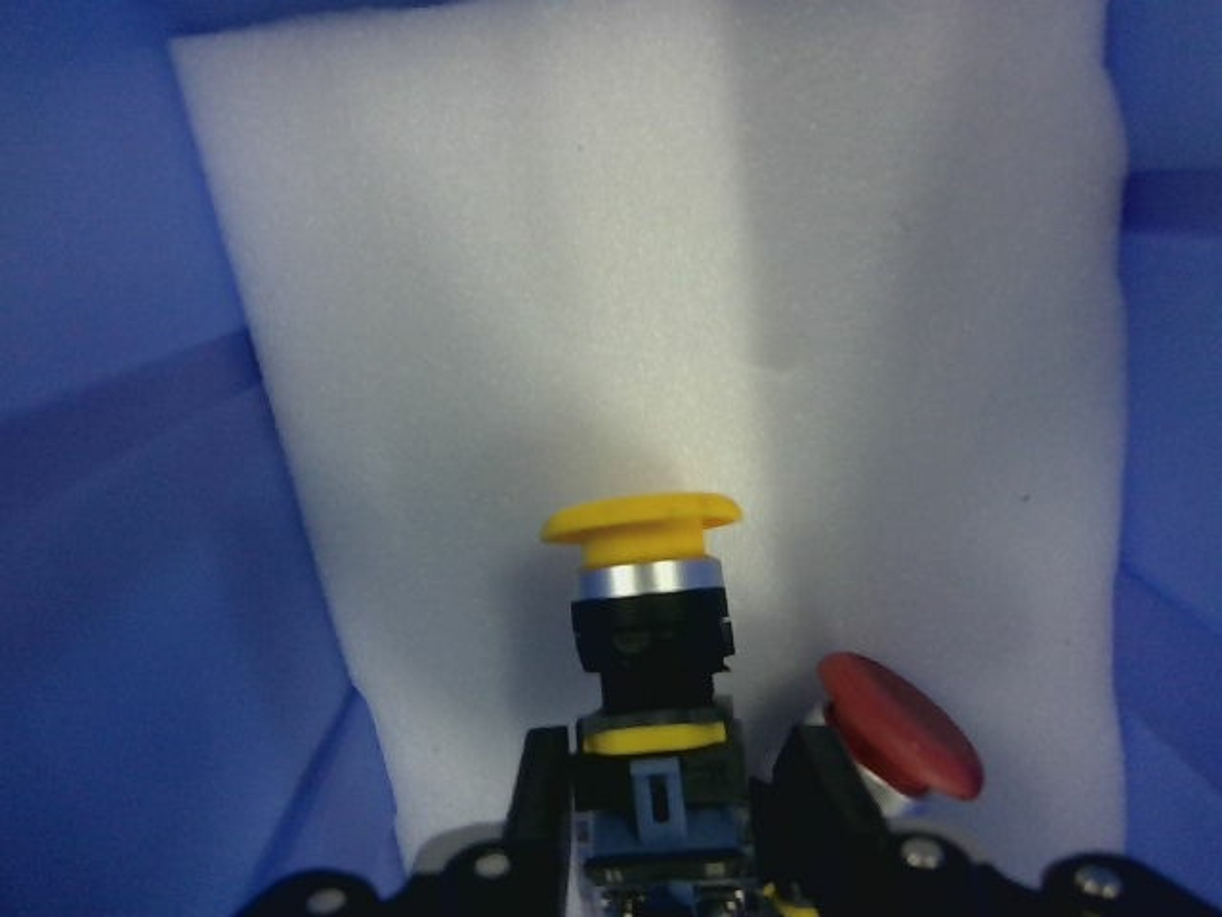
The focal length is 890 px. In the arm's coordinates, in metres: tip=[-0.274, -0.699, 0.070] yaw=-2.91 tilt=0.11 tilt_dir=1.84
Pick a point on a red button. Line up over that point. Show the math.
Red button: pixel (902, 723)
Going straight down, the gripper lands at: (680, 778)
Offset right in the picture ~ 0.047 m
Offset up in the picture ~ -0.002 m
Picture right, in the arm's axes = (cos(yaw), sin(yaw)) = (cos(-2.91), sin(-2.91)) = (-0.973, -0.230)
Picture up, in the arm's axes = (-sin(yaw), cos(yaw)) = (0.230, -0.973)
Move = offset right * picture right + offset up * picture up = 0.047 * (-0.973, -0.230) + (-0.002) * (0.230, -0.973) = (-0.046, -0.009) m
Target = tip + move = (-0.274, -0.699) + (-0.046, -0.009) = (-0.320, -0.708) m
Distance to move = sqrt((-0.046)**2 + (-0.009)**2) = 0.047 m
Lined up to begin with (within 0.02 m)? 0.047 >= 0.02, so no
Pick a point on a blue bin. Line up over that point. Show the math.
Blue bin: pixel (155, 669)
Going straight down, the gripper lands at: (680, 778)
Offset right in the picture ~ -0.080 m
Offset up in the picture ~ 0.032 m
Picture right, in the arm's axes = (cos(yaw), sin(yaw)) = (cos(-2.91), sin(-2.91)) = (-0.973, -0.230)
Picture up, in the arm's axes = (-sin(yaw), cos(yaw)) = (0.230, -0.973)
Move = offset right * picture right + offset up * picture up = -0.080 * (-0.973, -0.230) + 0.032 * (0.230, -0.973) = (0.085, -0.013) m
Target = tip + move = (-0.274, -0.699) + (0.085, -0.013) = (-0.189, -0.712) m
Distance to move = sqrt(0.085**2 + (-0.013)**2) = 0.086 m
Lined up to begin with (within 0.02 m)? 0.086 >= 0.02, so no
